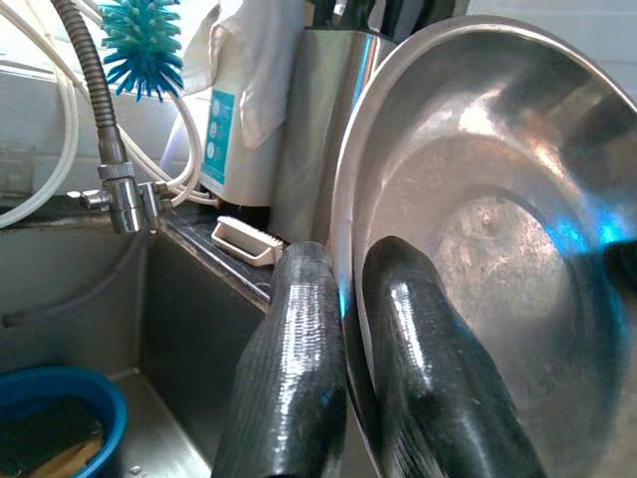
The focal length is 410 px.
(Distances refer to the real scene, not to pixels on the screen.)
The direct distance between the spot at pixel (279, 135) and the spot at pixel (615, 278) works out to 34.2 cm.
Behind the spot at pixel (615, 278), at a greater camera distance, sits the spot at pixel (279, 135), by 26.4 cm.
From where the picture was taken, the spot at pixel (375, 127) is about 11.1 cm away.
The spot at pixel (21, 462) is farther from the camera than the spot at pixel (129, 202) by 7.5 cm.
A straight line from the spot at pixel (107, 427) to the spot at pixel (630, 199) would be 48.0 cm long.
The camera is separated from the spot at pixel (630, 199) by 17.6 cm.
